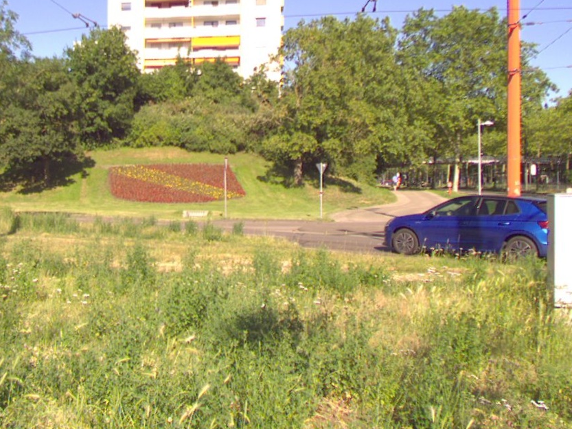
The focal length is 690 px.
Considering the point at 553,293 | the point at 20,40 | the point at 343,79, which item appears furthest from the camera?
the point at 343,79

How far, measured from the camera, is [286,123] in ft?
156

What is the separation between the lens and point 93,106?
49238 millimetres

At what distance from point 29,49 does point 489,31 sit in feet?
195

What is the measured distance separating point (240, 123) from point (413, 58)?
96.0 ft

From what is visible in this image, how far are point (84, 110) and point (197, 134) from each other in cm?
893

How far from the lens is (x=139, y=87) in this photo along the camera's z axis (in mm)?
55519

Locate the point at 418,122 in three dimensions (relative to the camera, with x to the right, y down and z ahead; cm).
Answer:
(1364, -954, 7625)

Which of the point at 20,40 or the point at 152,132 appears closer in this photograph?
the point at 20,40

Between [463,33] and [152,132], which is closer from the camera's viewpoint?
[152,132]

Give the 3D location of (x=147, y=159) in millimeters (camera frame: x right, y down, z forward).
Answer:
(-10506, -4016, 51254)

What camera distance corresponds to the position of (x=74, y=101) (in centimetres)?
4219

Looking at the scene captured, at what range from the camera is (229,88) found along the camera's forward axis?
63817 mm

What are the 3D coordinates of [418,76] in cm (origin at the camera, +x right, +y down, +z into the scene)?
(1390, -1452, 7724)

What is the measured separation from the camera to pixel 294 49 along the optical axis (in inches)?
1850

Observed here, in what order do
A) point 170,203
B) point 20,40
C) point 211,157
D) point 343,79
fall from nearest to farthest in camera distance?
point 20,40
point 170,203
point 343,79
point 211,157

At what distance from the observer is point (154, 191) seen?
146ft

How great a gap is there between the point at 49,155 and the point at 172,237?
89.8 feet

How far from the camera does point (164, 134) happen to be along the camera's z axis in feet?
174

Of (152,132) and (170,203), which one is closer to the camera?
(170,203)

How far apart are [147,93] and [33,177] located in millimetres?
12919

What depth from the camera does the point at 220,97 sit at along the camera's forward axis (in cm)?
5950

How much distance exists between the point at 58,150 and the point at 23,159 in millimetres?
2863
